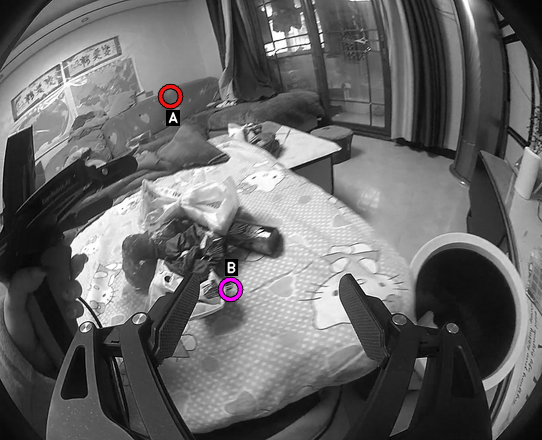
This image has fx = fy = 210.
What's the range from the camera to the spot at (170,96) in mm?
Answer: 2205
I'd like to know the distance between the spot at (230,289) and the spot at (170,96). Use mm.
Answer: 2971
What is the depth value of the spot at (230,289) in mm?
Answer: 221
